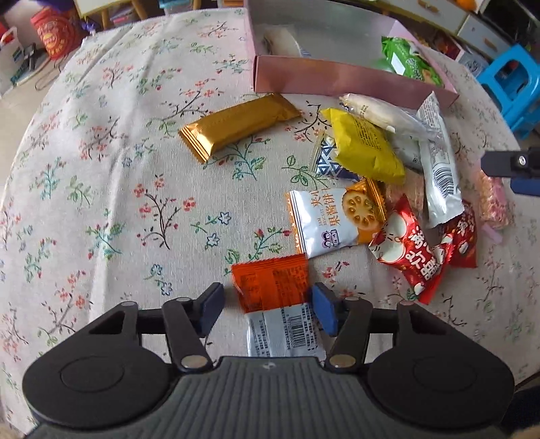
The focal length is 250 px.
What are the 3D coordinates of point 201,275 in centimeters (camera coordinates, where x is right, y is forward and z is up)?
(-4.2, 15.3, -2.9)

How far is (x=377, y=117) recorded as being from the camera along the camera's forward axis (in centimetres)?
16.2

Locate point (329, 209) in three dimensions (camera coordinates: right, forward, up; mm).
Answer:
(40, 160, 13)

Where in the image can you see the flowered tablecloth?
(101, 169)

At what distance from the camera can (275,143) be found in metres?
0.186

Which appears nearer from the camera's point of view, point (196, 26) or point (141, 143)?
point (141, 143)

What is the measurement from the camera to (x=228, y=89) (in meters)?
0.204

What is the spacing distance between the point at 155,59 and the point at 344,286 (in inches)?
11.73

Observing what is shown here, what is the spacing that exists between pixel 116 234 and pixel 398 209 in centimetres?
19.8

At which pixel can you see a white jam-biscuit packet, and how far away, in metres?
[332, 221], 0.158 metres

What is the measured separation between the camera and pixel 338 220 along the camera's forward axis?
0.158m

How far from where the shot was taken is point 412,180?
170 millimetres

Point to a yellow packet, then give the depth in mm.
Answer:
(363, 147), 146 mm

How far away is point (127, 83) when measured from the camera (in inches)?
8.00

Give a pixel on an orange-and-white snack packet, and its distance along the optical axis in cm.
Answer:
(275, 292), 14.1 cm

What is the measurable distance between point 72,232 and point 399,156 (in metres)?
0.275

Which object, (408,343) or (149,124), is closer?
(408,343)

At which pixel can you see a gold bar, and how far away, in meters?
[238, 125], 0.178 meters

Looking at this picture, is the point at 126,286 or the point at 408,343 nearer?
the point at 408,343

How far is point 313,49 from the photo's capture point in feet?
0.795

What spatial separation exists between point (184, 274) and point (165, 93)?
6.77 inches

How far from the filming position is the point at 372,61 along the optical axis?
250mm
